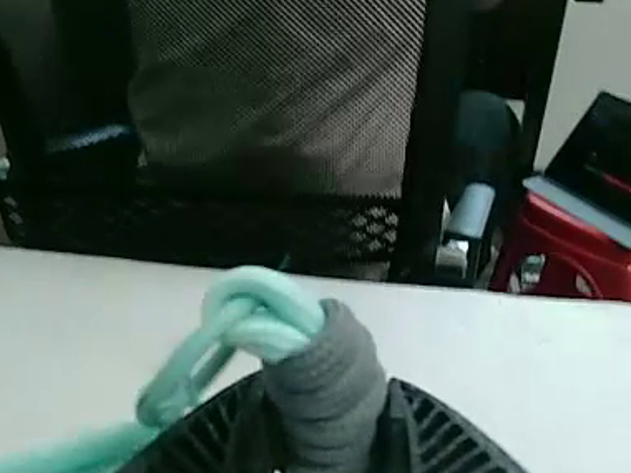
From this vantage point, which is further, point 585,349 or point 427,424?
point 585,349

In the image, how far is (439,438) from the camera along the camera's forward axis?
0.12m

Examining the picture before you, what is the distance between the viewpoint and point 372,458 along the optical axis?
130 mm

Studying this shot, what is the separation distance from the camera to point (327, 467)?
0.13 m

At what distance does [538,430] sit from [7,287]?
1.093ft

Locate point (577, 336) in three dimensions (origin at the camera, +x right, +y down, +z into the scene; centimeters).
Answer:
(16.9, 6.4, 47.2)

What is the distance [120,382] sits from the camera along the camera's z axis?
1.368ft

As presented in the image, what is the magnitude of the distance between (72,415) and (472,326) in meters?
0.24

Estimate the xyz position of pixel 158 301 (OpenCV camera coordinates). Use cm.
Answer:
(-9.9, 4.1, 47.8)

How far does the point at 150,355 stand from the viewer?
43.5 centimetres

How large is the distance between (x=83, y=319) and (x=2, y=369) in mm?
55

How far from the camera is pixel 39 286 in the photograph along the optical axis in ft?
1.59

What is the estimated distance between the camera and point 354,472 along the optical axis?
128 millimetres

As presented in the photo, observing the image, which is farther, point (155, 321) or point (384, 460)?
point (155, 321)

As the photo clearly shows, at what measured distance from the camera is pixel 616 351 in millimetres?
461

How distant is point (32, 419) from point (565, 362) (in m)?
0.30
